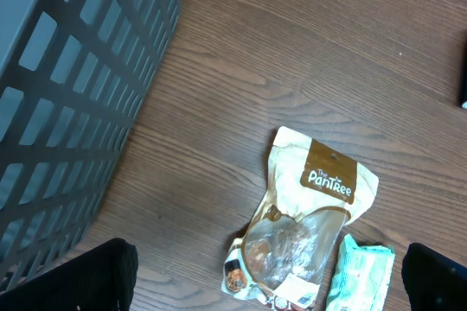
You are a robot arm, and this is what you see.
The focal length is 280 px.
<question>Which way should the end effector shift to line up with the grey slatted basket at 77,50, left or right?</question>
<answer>Left.</answer>
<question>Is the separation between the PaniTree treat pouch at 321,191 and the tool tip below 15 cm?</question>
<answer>No.</answer>
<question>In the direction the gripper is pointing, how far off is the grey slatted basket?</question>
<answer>10.3 cm.</answer>
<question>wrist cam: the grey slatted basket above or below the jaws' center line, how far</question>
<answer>Up 5.6 cm.</answer>
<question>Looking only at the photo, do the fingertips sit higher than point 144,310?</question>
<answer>Yes.</answer>
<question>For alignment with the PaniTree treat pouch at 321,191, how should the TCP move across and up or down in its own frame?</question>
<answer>Right 6.3 cm / down 11.1 cm.</answer>
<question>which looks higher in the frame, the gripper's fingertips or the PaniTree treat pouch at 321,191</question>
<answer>The PaniTree treat pouch at 321,191.</answer>
